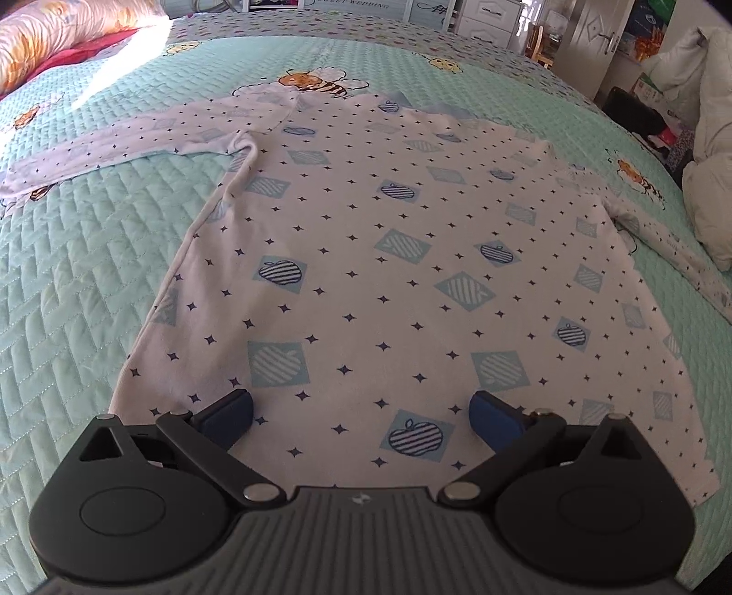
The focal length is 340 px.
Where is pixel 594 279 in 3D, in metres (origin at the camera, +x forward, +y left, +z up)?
(0.217, -0.181, 0.024)

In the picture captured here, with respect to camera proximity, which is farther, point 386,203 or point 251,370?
point 386,203

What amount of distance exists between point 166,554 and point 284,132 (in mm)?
309

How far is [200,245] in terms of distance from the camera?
0.595 feet

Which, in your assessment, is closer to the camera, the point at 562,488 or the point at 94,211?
the point at 562,488

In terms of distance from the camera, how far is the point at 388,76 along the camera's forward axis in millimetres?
442

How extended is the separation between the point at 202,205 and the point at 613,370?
0.29 metres

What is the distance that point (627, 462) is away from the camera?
0.174 ft

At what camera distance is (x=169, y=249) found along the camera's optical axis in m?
0.18

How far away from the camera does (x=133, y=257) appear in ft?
0.57

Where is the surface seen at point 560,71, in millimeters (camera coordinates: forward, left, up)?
(2078, -1795, 2135)

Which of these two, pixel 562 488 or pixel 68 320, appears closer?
pixel 562 488

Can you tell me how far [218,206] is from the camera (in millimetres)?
203

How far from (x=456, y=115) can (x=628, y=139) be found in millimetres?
673

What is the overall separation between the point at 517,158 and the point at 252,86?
1.102ft

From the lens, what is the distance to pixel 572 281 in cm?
21.1

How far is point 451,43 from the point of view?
0.85m
